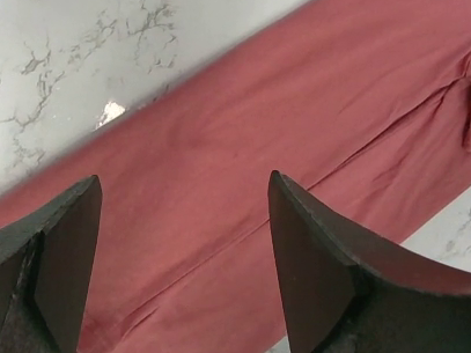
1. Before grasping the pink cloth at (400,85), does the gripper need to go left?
No
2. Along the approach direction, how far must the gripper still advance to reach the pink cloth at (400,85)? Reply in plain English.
The axial distance from the jaws to the pink cloth at (400,85) is 18.3 centimetres.
